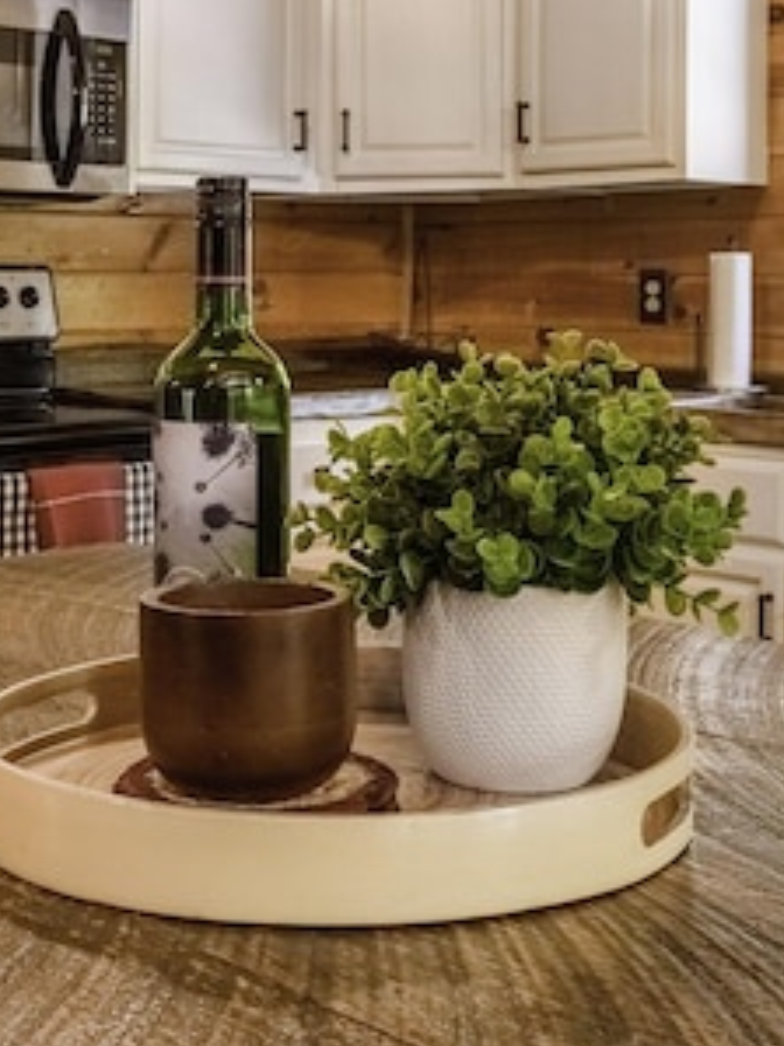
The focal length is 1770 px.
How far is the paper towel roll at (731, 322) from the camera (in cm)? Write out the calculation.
Edge pixels: (730, 249), (730, 396)
Physical span ≈ 31.3 cm
Span in the image = 396 - 249 = 147 px
Distance from the camera = focal length × physical span / span in the image = 1770 × 31.3 / 147 = 376.9 cm
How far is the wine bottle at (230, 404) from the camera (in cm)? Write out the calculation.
Edge pixels: (222, 177), (222, 579)
Physical span ≈ 25.3 cm
Span in the image = 579 - 177 = 402 px
Distance from the camera = focal length × physical span / span in the image = 1770 × 25.3 / 402 = 111.4 cm
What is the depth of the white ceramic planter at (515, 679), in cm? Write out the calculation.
Edge pixels: (403, 690), (628, 690)
Physical span ≈ 11.6 cm
Span in the image = 628 - 403 = 225 px
Distance from the camera = focal length × physical span / span in the image = 1770 × 11.6 / 225 = 91.3 cm
